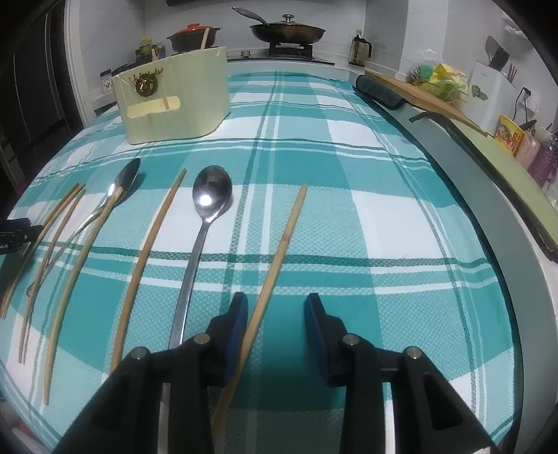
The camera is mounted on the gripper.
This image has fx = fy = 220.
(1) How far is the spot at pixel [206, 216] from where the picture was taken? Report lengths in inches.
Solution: 6.4
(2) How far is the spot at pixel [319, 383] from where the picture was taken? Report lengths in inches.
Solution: 3.7
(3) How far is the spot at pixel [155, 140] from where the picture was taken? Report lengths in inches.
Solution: 10.0
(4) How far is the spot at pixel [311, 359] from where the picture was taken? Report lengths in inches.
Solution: 4.1
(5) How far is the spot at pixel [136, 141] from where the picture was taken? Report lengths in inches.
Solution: 10.0
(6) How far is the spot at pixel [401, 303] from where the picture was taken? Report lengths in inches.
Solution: 4.8
